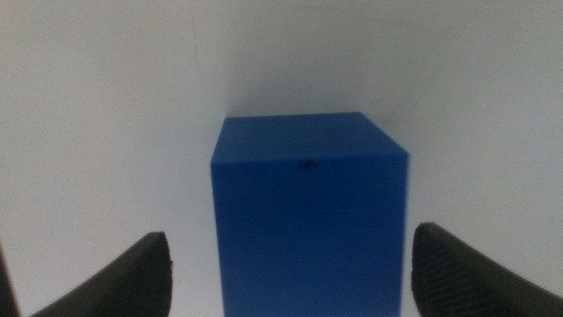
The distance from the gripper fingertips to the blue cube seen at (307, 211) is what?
The gap is 19 mm.
